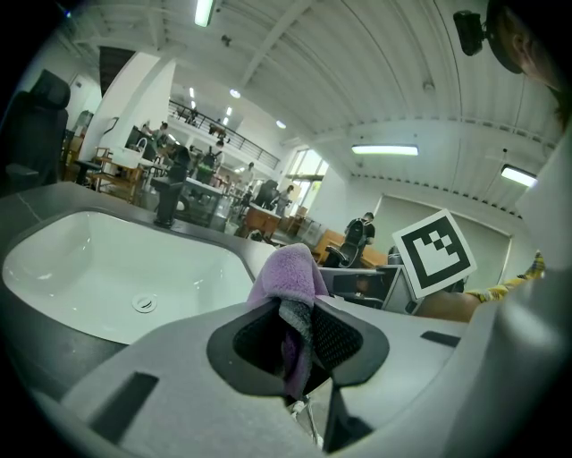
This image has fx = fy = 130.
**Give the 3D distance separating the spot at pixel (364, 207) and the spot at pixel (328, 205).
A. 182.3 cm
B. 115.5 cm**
B

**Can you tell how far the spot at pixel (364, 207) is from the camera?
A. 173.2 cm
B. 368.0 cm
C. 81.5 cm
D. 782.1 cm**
B

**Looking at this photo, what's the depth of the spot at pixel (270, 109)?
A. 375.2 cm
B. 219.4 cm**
B

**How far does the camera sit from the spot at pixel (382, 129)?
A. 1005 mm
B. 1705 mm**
B

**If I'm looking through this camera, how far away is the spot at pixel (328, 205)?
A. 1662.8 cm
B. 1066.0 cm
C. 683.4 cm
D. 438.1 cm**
D

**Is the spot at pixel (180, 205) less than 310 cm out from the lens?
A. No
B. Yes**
B

